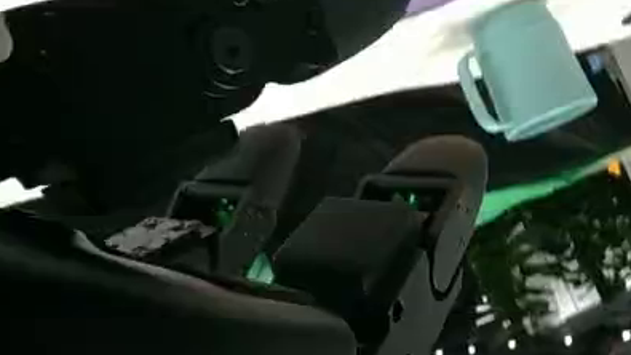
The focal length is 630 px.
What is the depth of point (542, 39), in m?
0.48
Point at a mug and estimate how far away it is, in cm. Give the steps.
Location: (539, 88)
Edges: (466, 98), (569, 46)
Span in pixels = √((569 − 466)² + (98 − 46)²) = 115 px
Actual span ≈ 9.0 cm
Distance from the camera = focal length × actual span / span in pixels = 630 × 9.0 / 115 = 49.3 cm
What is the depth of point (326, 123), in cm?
90.2
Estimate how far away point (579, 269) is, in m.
4.21
